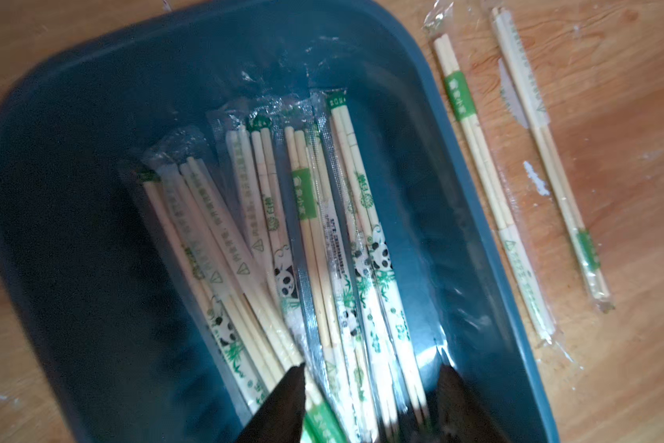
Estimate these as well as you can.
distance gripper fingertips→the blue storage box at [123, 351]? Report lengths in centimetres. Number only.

10.3

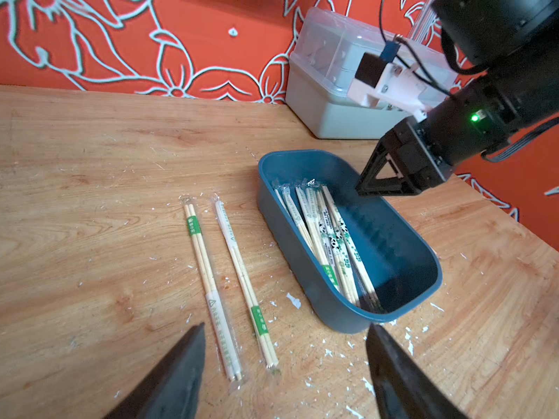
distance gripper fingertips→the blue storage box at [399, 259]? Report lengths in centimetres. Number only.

27.3

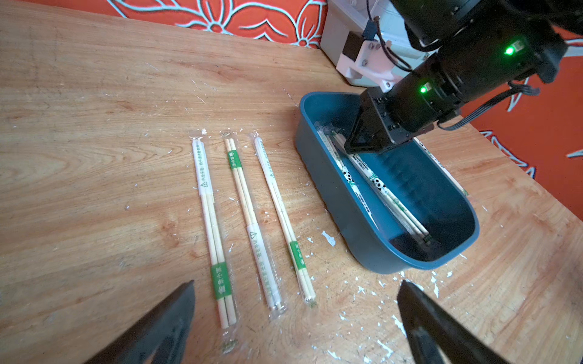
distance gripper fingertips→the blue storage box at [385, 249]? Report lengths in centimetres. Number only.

11.3

